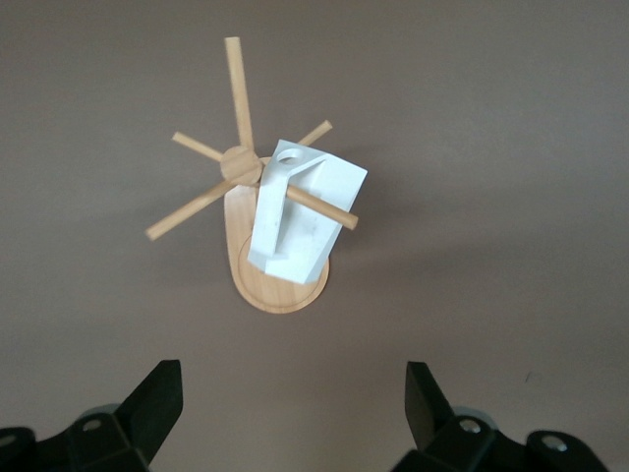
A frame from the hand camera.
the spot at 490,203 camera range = 55.1 cm
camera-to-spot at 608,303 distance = 58.1 cm
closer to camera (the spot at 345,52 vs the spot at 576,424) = the spot at 345,52
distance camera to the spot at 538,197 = 55.5 cm
